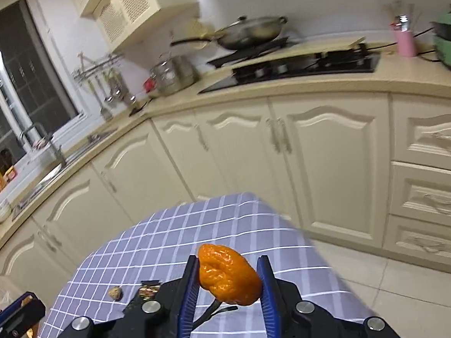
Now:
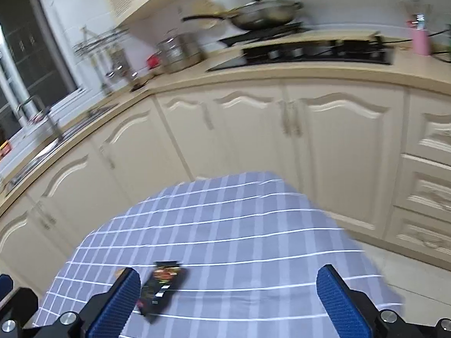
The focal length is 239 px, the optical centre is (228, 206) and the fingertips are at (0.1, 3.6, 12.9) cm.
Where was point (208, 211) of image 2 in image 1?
[190, 233]
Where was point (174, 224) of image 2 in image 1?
[160, 246]
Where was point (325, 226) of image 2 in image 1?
[293, 245]
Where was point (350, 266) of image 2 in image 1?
[312, 283]
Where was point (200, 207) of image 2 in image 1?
[183, 230]
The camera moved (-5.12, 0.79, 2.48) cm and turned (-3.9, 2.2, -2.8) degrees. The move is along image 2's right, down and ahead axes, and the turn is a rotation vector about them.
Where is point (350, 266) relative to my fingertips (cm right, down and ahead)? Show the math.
Same point in image 1: (312, 283)
Lens distortion: too large to triangulate
Depth by eye ≈ 23.5 cm
Right of the camera ≈ 13.7 cm
Down from the camera ≈ 6.8 cm
Offset = (right, down, depth) - fingertips = (13.7, 6.8, 23.5) - (0.1, 3.6, 12.9) = (13.6, 3.2, 10.6) cm
If I closed now, would that point be between the fingertips? no
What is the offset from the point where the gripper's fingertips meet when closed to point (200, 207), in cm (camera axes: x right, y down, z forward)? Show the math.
Same point in image 1: (183, 230)
Lens distortion: small
With the camera's turn undone = (183, 230) rotated by (3.9, -2.2, 2.8) degrees = (173, 211)
Parallax in x = 173 - 200 = -27 px
Pixels from centre = 173 - 228 = -55 px
Depth = (focal length × move right - pixels from centre × move ahead) / parallax = (239 × (-5.12) - (-55) × 2.48) / (-27) = (-1223.68 - (-136.4)) / (-27) = -1087.28 / (-27) = 40.3 cm
Right of the camera = (x - centre x) × depth / focal length = (200 - 228) × 40.3 / 239 = -4.7 cm
Down from the camera = (y - centre y) × depth / focal length = (207 - 206) × 40.3 / 239 = 0.2 cm
Offset = (right, down, depth) - fingertips = (-4.7, 0.2, 40.3) - (0.1, 3.6, 12.9) = (-4.8, -3.4, 27.4) cm
If I closed now, would that point be between the fingertips? no
